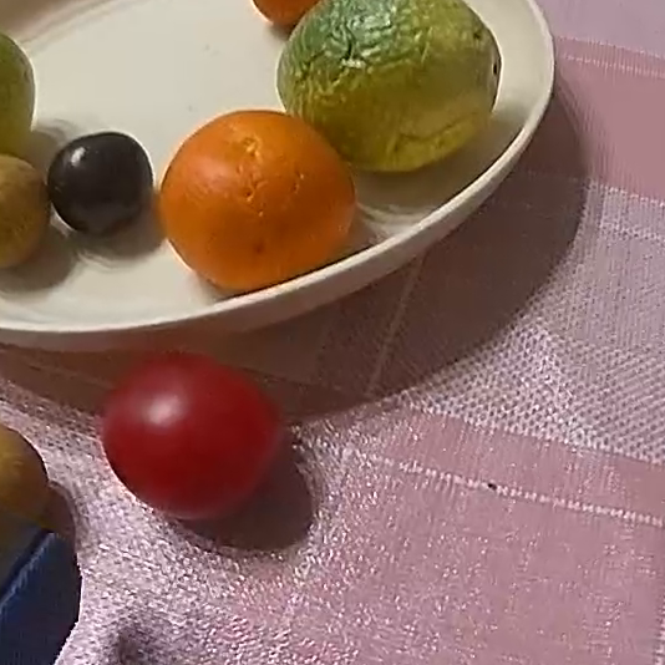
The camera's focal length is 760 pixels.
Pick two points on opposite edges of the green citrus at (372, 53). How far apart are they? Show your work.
Actual size ≈ 4.9 cm
Edges: (316, 4), (474, 143)
Apparent size = √((474 - 316)² + (143 - 4)²) = 210 px
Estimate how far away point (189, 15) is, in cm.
24.7
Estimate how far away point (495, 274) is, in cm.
17.6
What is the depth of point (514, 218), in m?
0.188
